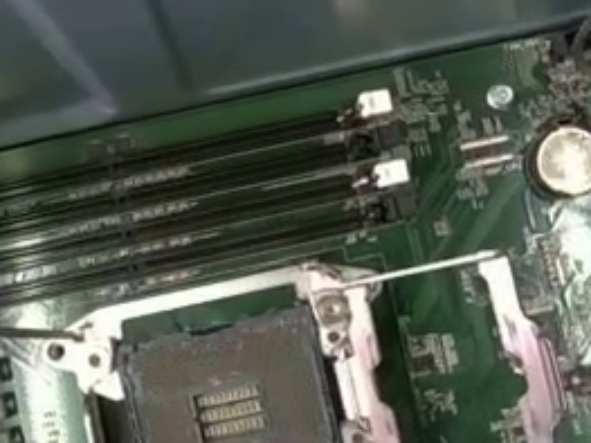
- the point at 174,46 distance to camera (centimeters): 20.9
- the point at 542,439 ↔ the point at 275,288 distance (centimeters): 8.9
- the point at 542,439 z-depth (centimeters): 26.4
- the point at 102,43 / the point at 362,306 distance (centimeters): 11.0
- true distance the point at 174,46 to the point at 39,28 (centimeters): 4.3
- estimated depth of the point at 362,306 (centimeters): 25.8
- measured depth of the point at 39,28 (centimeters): 17.3
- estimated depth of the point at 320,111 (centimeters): 26.7
